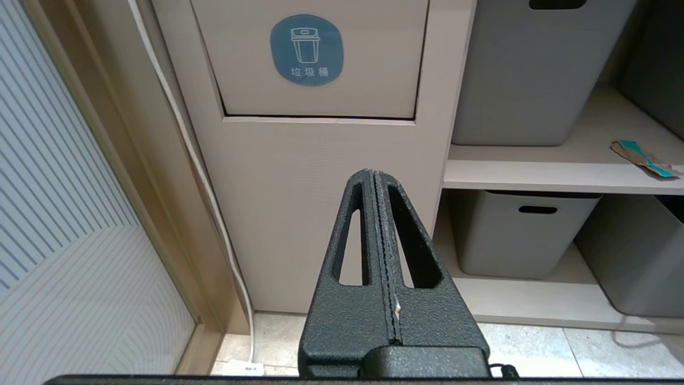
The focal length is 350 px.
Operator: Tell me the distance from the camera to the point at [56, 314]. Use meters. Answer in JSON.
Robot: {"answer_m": 0.425}
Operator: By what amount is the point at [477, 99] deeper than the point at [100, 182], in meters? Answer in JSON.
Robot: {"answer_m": 0.144}
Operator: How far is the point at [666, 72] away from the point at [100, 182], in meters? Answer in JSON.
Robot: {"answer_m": 1.072}
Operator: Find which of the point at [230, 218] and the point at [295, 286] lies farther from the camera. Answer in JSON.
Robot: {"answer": "point at [295, 286]"}
